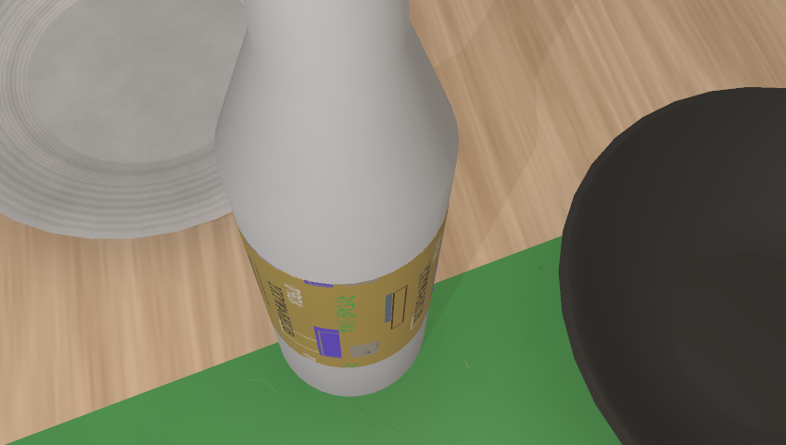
[request] Compute the depth of pixel column 576, row 162 in camera coordinates. Round it.
[reply] 14 inches
[request] How far does pixel column 753, row 351 lie from the point of view of this shot? Round it.
[reply] 12 inches
[request] Does the camera see pixel column 64, row 220 at a greater distance than pixel column 680, row 85? Answer yes or no.
[reply] no
[request] distance from camera to pixel column 761, row 277? Round it.
[reply] 13 inches
